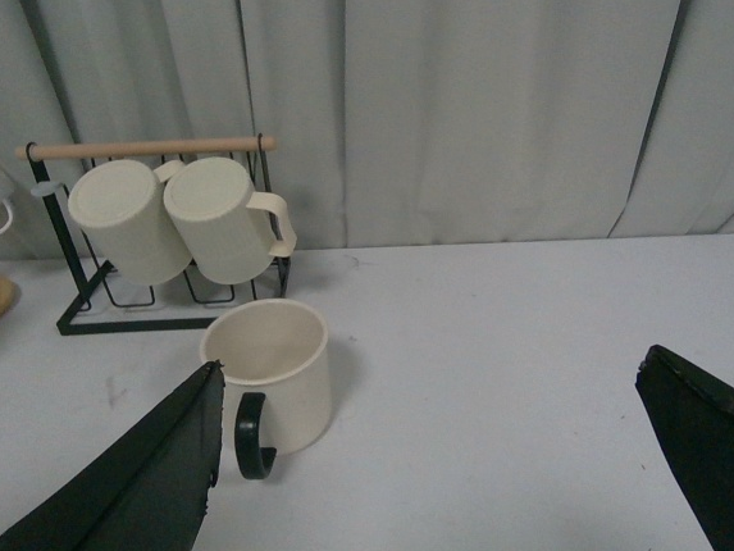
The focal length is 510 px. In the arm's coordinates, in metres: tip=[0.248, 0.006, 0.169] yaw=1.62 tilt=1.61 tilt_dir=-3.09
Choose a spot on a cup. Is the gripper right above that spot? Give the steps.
Cup: at (268, 342)
Spot straight below the gripper: below the image
Offset right in the image ~ -0.103 m
Offset up in the image ~ 0.275 m
Image right, in the arm's axes = (cos(yaw), sin(yaw)) = (cos(1.62), sin(1.62)) = (-0.049, 0.999)
Image up, in the arm's axes = (-sin(yaw), cos(yaw)) = (-0.999, -0.049)
Move = offset right * image right + offset up * image up = -0.103 * (-0.049, 0.999) + 0.275 * (-0.999, -0.049) = (-0.270, -0.116) m
Goal = tip + move = (0.248, 0.006) + (-0.270, -0.116) = (-0.022, -0.110) m
Length of the move = sqrt((-0.270)**2 + (-0.116)**2) = 0.294 m
Lined up (within 0.02 m)? 0.294 >= 0.02, so no
